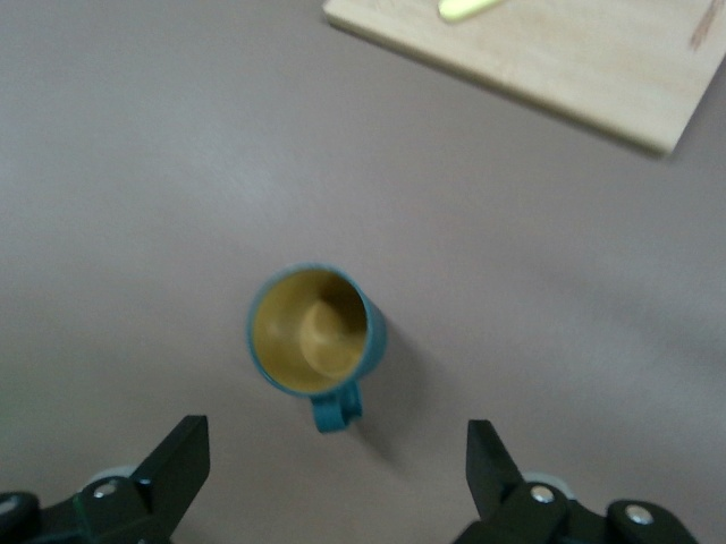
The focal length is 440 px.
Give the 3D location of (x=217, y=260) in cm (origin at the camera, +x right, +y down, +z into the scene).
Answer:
(-13.8, -1.6, 40.5)

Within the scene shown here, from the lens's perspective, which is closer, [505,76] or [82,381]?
[505,76]

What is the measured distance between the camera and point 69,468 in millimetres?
391

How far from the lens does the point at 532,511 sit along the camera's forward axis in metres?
0.098

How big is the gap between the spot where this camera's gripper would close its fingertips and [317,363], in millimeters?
207

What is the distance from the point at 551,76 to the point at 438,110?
0.317 feet

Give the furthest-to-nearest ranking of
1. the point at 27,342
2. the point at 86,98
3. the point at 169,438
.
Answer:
the point at 86,98
the point at 27,342
the point at 169,438

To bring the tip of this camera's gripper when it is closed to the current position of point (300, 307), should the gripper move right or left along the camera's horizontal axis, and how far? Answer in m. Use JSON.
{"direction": "left", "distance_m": 0.043}

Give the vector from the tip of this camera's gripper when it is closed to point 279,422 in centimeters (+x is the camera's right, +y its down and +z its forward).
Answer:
(-6.2, 5.9, 20.2)

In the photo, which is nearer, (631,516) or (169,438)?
(631,516)

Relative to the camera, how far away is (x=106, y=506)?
0.098 m

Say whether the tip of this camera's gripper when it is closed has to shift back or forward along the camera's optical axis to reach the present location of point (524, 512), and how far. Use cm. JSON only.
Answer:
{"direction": "back", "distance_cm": 6.6}

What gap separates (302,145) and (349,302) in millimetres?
156

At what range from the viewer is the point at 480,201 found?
1.218 ft

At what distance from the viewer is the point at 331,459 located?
353 mm

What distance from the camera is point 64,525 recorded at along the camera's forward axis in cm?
9.9

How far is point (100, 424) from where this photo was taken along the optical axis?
0.394 metres

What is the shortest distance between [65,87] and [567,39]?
511mm

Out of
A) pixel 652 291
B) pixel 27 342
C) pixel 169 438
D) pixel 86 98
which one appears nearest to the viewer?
pixel 169 438

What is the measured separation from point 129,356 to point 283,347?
0.171 m

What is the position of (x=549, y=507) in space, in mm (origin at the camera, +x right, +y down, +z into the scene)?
(42, 53, 100)

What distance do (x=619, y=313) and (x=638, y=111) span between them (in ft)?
0.536

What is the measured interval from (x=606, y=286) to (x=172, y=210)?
0.389 m

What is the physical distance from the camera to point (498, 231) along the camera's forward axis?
1.193 feet

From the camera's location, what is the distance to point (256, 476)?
361 mm

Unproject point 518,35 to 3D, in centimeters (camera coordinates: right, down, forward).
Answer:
(13.1, -20.8, 37.6)

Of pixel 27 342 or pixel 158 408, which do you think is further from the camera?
pixel 27 342
